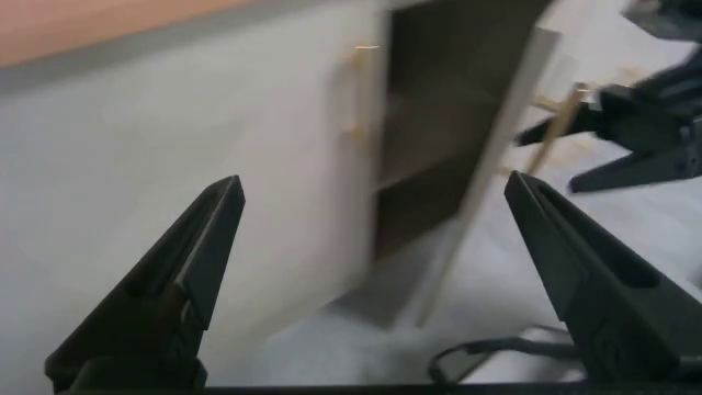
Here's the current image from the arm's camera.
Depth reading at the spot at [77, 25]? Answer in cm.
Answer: approximately 19.4cm
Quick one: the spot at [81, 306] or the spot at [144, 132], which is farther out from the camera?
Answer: the spot at [81, 306]
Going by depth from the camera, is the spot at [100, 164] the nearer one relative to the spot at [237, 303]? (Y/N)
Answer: Y
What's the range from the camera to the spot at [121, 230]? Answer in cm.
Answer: approximately 33.2cm
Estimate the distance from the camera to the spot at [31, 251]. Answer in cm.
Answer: approximately 29.6cm
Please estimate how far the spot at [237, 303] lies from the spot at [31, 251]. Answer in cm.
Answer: approximately 31.2cm
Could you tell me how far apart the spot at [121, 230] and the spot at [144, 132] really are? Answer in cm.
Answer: approximately 11.5cm
